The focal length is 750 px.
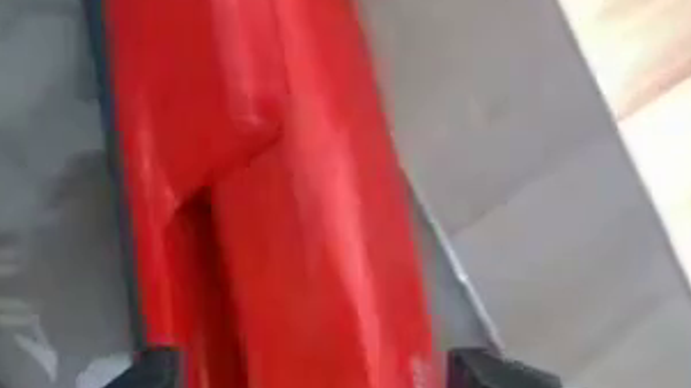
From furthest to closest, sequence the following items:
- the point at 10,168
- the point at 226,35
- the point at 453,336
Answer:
the point at 453,336
the point at 10,168
the point at 226,35

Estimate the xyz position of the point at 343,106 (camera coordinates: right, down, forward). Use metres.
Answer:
(-0.001, -0.016, 0.144)

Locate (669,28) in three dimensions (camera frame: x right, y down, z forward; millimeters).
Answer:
(93, -48, 234)

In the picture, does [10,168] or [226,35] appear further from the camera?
[10,168]

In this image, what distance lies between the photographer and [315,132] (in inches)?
5.50

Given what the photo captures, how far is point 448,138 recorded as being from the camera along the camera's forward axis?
213 millimetres

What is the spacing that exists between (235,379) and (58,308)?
6.0cm

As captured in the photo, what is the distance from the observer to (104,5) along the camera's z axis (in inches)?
5.88

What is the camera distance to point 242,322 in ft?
0.48

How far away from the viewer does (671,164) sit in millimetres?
236

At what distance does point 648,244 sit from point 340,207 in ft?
0.44

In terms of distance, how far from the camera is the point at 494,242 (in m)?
0.22

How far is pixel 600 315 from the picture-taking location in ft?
0.76

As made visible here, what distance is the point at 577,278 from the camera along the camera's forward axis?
0.23 metres

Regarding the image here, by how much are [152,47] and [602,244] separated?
5.85 inches

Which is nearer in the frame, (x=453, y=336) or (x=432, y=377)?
(x=432, y=377)

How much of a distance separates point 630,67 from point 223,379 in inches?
6.04

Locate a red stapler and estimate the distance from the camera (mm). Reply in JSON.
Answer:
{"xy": [283, 251], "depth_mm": 140}
